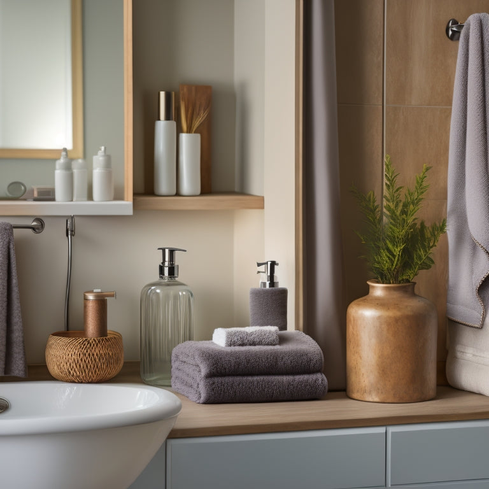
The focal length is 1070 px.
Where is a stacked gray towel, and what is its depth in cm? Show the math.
Pixel: (249, 370)
Edges: (171, 373), (321, 369)
Size in pixels = √((321 - 171)² + (373 - 369)²) = 150 px
Actual size ≈ 23.1 cm
Distance from the camera = focal length × actual size / size in pixels = 1070 × 23.1 / 150 = 164.8 cm
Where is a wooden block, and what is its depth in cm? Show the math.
Pixel: (195, 106)
Edges: (193, 85), (209, 193)
Size in pixels = √((209 - 193)² + (193 - 85)²) = 109 px
Actual size ≈ 19.4 cm
Distance from the camera = focal length × actual size / size in pixels = 1070 × 19.4 / 109 = 190.4 cm
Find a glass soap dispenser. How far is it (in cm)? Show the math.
Pixel: (163, 320)
Edges: (155, 384), (174, 248)
Size in pixels = √((174 - 155)² + (384 - 248)²) = 137 px
Actual size ≈ 23.4 cm
Distance from the camera = focal length × actual size / size in pixels = 1070 × 23.4 / 137 = 182.8 cm
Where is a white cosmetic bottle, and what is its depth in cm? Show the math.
Pixel: (165, 146)
Edges: (164, 195), (167, 92)
Size in pixels = √((167 - 164)² + (195 - 92)²) = 103 px
Actual size ≈ 17.7 cm
Distance from the camera = focal length × actual size / size in pixels = 1070 × 17.7 / 103 = 183.9 cm
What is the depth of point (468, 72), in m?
1.730
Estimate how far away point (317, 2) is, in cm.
171.9
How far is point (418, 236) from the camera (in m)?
1.717
